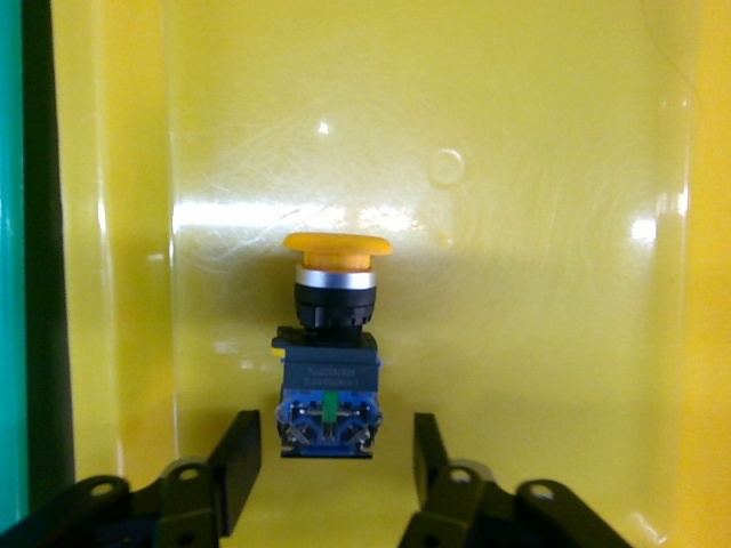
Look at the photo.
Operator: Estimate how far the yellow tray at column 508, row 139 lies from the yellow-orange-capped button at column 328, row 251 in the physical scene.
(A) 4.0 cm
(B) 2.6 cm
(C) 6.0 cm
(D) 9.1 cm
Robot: (D)
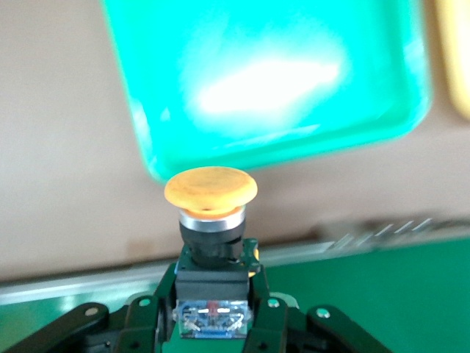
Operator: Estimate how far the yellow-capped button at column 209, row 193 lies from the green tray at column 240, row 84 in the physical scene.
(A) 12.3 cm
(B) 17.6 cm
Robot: (B)
